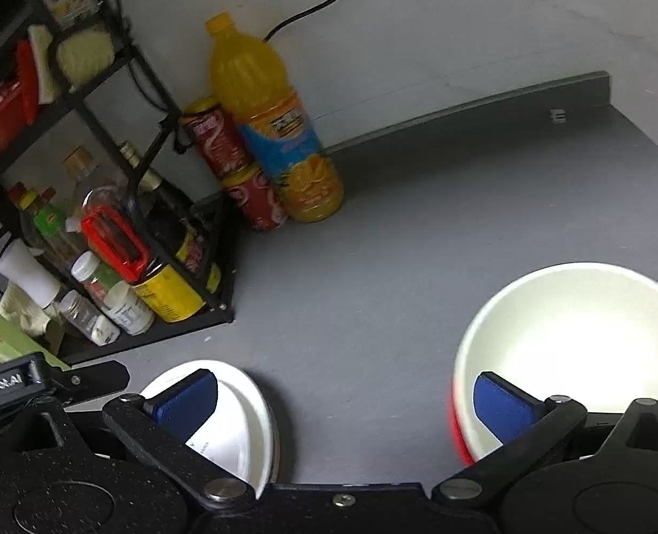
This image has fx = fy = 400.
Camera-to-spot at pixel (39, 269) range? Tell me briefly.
Somewhere near 457 millimetres.
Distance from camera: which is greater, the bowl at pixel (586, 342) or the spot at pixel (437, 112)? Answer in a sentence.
The spot at pixel (437, 112) is further away.
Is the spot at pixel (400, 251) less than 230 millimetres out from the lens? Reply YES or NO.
NO
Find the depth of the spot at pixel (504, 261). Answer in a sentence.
I'd estimate 359 millimetres.
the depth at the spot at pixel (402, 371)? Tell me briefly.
332 millimetres or so.
